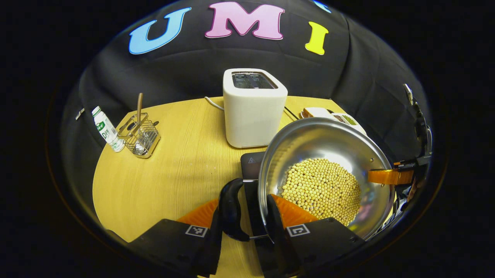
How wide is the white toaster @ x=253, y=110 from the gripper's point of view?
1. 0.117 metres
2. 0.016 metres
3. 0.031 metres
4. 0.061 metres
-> 1
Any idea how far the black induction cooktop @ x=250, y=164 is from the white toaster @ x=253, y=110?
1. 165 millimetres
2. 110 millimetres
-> 2
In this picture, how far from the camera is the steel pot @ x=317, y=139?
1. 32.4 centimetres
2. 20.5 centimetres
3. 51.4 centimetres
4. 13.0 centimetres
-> 2
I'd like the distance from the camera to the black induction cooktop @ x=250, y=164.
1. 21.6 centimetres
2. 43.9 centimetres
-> 1
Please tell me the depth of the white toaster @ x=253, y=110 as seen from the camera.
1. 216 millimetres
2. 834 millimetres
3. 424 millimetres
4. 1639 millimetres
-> 1
